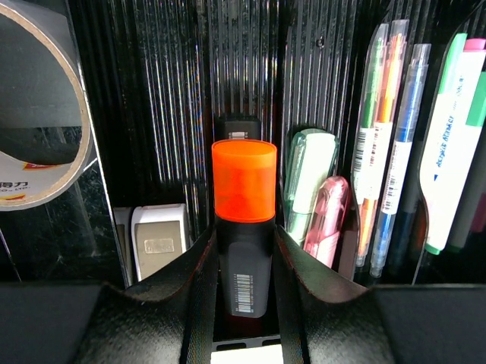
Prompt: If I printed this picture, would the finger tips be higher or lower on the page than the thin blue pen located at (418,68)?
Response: Lower.

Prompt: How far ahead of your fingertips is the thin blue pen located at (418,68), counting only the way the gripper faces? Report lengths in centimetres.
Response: 7.0 centimetres.

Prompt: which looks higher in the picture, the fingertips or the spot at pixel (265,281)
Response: The fingertips.

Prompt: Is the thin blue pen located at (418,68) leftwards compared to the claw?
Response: No.

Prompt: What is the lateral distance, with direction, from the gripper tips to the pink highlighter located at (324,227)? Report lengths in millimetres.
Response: Right 47 millimetres.

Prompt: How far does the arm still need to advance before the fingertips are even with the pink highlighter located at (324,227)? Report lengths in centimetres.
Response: 1.4 centimetres.

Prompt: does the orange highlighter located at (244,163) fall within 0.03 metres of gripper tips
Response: No.

